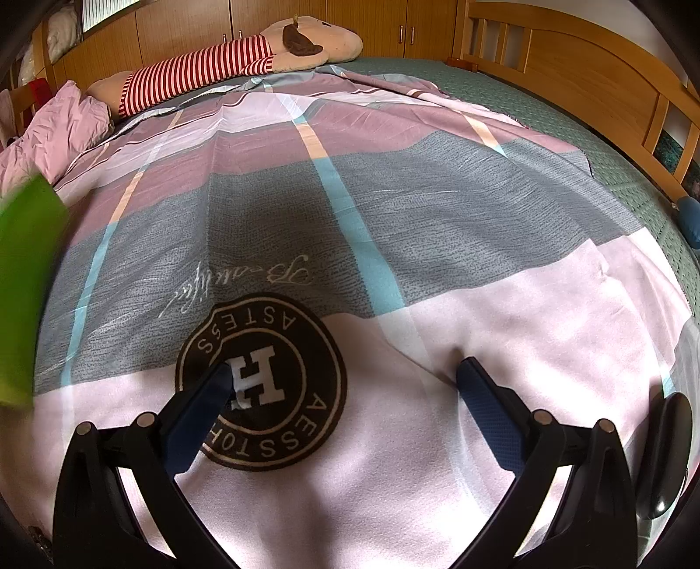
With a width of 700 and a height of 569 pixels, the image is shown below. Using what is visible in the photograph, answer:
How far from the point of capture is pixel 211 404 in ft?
0.27

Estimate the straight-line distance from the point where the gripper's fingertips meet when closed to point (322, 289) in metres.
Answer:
0.04

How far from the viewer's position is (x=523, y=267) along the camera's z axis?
137mm

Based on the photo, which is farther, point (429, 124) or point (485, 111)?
point (485, 111)

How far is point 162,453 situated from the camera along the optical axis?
0.05 metres

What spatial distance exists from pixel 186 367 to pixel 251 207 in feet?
0.37

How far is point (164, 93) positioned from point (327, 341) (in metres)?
0.95

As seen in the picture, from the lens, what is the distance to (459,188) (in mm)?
185

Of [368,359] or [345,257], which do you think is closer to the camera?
[368,359]

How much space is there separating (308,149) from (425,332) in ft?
0.63

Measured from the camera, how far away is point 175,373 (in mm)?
102

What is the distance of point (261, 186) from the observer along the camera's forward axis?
0.612ft

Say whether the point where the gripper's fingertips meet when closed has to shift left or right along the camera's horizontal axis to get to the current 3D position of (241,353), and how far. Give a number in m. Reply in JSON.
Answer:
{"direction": "left", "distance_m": 0.047}

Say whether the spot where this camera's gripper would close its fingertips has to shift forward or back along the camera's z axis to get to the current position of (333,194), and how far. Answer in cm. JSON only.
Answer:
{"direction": "forward", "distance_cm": 4.8}

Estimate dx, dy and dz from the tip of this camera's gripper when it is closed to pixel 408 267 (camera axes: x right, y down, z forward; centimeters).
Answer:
(3.1, -4.5, 0.8)

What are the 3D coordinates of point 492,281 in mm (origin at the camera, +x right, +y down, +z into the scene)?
(79, -2, 131)

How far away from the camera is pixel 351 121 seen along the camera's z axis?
0.25 metres

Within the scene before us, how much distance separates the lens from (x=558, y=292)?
12.5cm

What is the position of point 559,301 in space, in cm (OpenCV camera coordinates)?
(12.4, 1.0, 12.1)

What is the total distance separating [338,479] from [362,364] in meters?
0.05

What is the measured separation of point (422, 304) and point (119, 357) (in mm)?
163

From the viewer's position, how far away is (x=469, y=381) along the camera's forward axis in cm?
9.1

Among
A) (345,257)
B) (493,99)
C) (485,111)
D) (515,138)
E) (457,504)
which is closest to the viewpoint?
(457,504)

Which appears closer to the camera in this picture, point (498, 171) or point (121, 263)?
point (121, 263)

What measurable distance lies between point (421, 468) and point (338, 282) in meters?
0.09

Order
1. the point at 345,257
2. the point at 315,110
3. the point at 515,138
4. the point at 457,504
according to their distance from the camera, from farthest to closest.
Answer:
the point at 315,110
the point at 515,138
the point at 345,257
the point at 457,504

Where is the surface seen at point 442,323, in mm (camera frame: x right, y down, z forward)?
(44, 18, 117)
